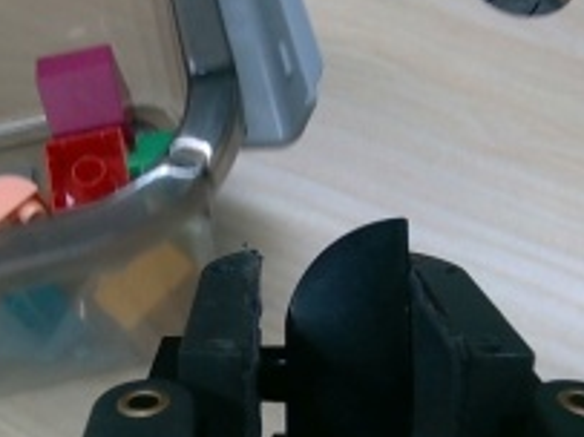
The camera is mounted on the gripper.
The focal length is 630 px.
Prompt: Taking depth into account, what's the distance between the spot at pixel (510, 257) and the red block at (87, 173)? Use m.
Response: 0.172 metres

Prompt: What is the depth value of the red block at (87, 173)? Use m.
Response: 0.252 metres

Prompt: What depth would a depth sensor at the camera report for the spot at pixel (176, 409)? Use m.
Response: 0.069 metres

Prompt: What is the direct line distance between the spot at pixel (73, 421) and the spot at pixel (266, 375)? Use m.
Response: 0.165 metres

Prompt: I'm trying to tell which is farther from the camera, the spot at pixel (73, 421) or the spot at pixel (571, 136).
Response: the spot at pixel (571, 136)

Prompt: Is the spot at pixel (266, 375) nearer the camera than the spot at pixel (76, 392), or is it the reverse?
Response: the spot at pixel (266, 375)

Prompt: Tell me how far it is between the spot at pixel (571, 136) and the spot at pixel (525, 196). Use m.
Response: 0.038 metres

